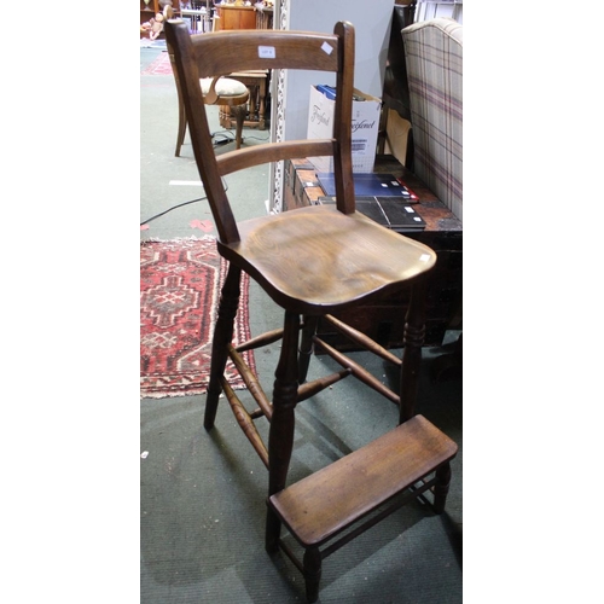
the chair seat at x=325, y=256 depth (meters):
1.551
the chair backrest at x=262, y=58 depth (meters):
1.524
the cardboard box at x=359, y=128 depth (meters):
2.360
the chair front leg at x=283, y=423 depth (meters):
1.521
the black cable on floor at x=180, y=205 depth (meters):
3.369
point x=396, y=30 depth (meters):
2.494
